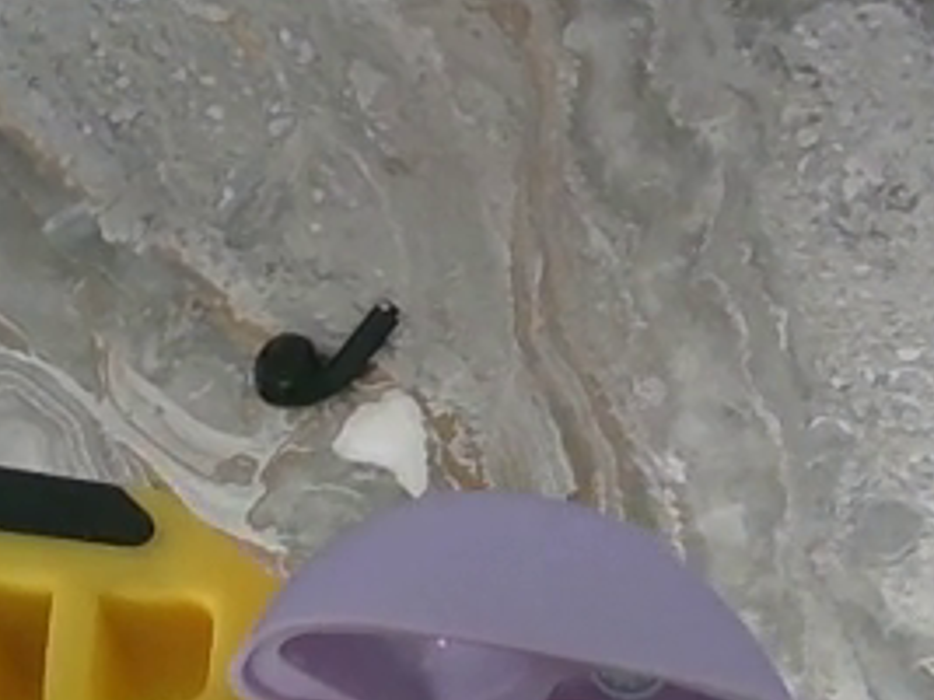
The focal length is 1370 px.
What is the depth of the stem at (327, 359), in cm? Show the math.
Real span ≈ 2.9 cm
Edges: (253, 383), (387, 341)
Span in the image = √((387 − 253)² + (383 − 341)²) = 140 px
Distance = focal length × real span / span in the image = 1370 × 2.9 / 140 = 28.4 cm
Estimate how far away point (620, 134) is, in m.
0.276
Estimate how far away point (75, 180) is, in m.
0.309
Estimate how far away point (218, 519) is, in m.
0.285
